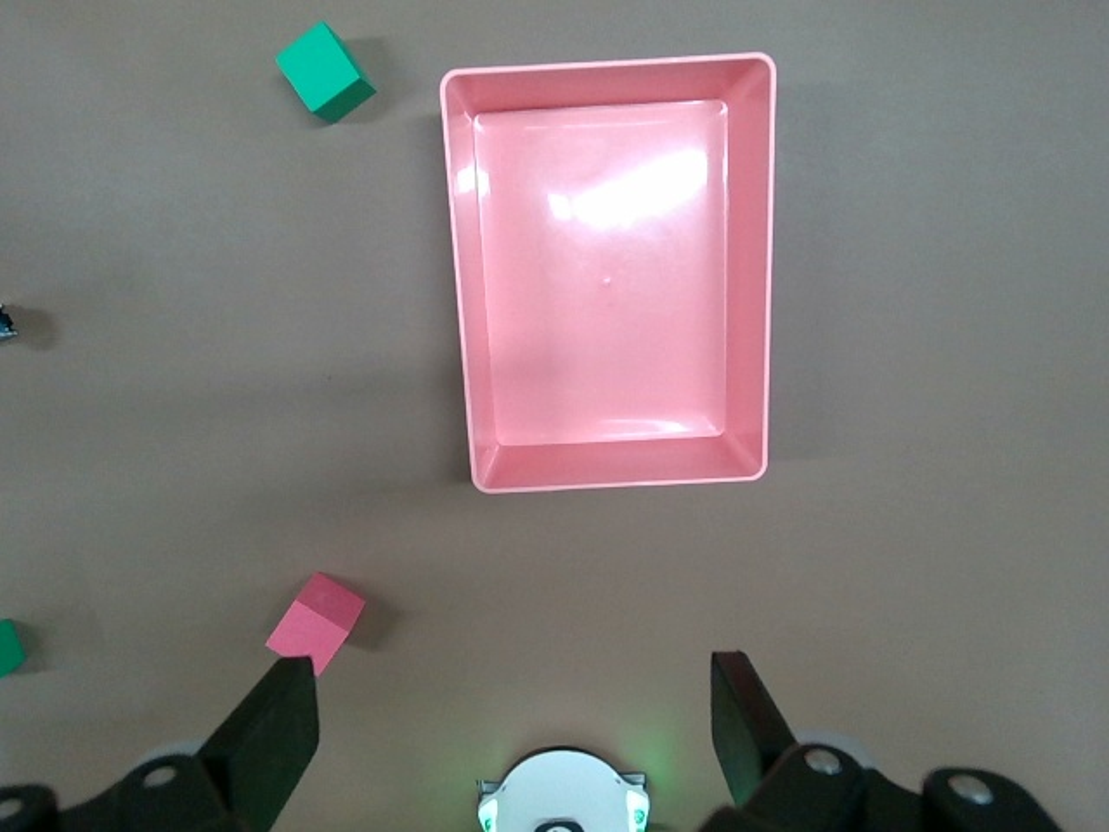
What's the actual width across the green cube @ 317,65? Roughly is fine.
Approx. 2 inches
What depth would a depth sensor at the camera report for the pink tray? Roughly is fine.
Approx. 23 inches
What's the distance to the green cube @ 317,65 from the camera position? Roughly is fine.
Approx. 20 inches
